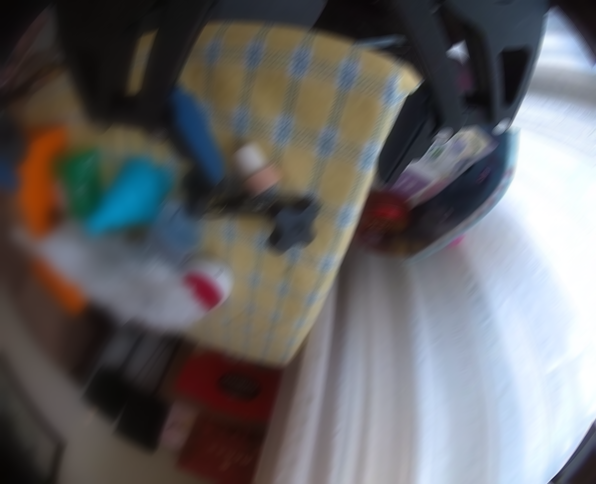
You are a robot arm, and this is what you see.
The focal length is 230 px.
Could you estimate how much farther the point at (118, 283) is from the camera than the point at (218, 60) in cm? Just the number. 2.7
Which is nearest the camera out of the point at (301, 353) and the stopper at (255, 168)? stopper at (255, 168)
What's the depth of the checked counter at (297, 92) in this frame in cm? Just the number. 11.8
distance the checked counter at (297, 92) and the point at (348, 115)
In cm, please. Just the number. 3.4
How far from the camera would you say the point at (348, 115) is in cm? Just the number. 12.3
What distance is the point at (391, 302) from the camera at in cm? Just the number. 38.9
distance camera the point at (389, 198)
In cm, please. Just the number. 37.7
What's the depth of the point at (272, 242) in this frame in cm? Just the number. 15.5
